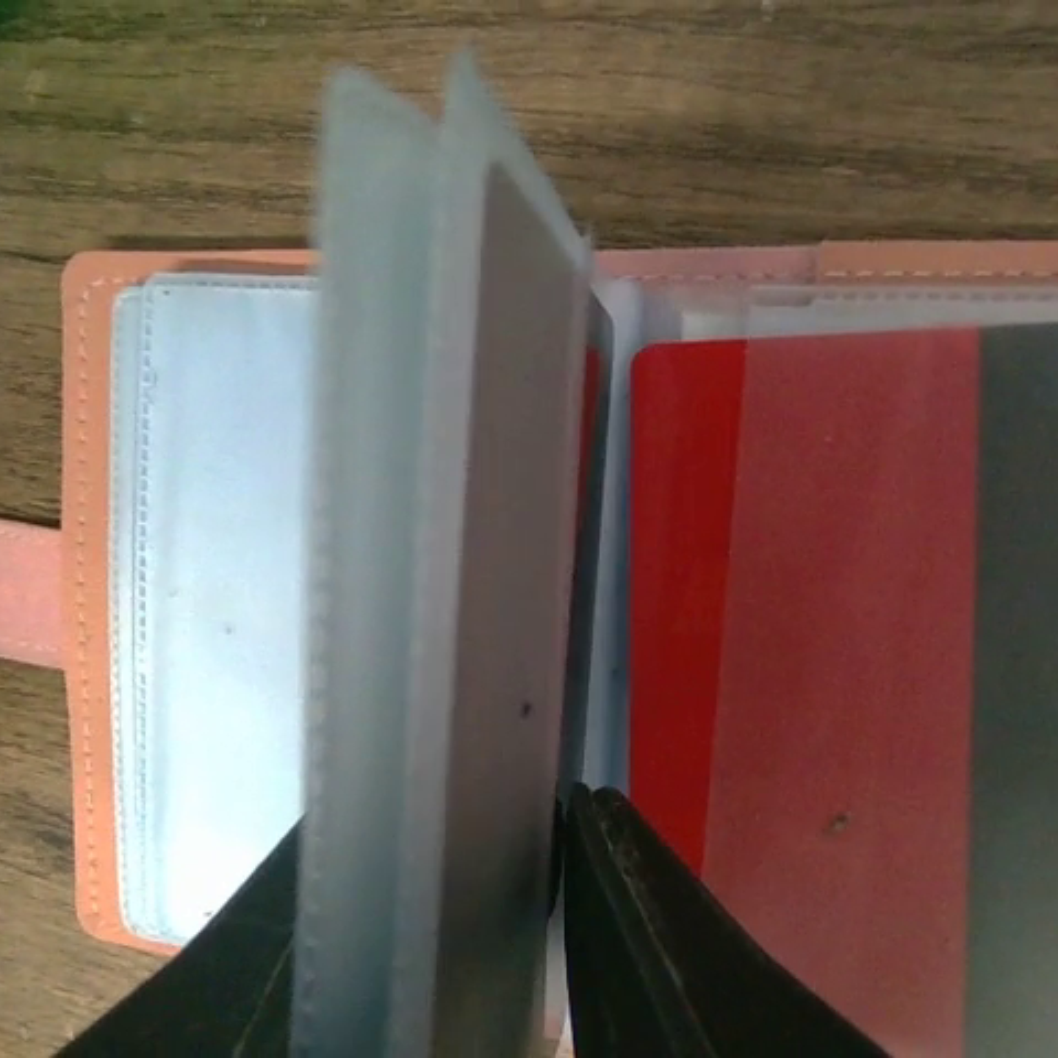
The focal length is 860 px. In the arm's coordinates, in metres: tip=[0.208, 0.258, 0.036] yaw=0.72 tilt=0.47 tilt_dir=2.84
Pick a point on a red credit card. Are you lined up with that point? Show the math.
Red credit card: pixel (895, 534)
Where the gripper would land: (472, 839)
Gap right in the picture: about 0.043 m
Gap up in the picture: about 0.034 m
Picture right, in the arm's axes = (cos(yaw), sin(yaw)) = (cos(0.72), sin(0.72)) = (0.752, 0.659)
Picture up, in the arm's axes = (-sin(yaw), cos(yaw)) = (-0.659, 0.752)
Move = gap right * picture right + gap up * picture up = 0.043 * (0.752, 0.659) + 0.034 * (-0.659, 0.752) = (0.010, 0.054) m
Goal = tip + move = (0.208, 0.258) + (0.010, 0.054) = (0.218, 0.312) m
Length of the move = sqrt(0.010^2 + 0.054^2) = 0.055 m
Lined up (within 0.02 m)? 0.055 >= 0.02, so no
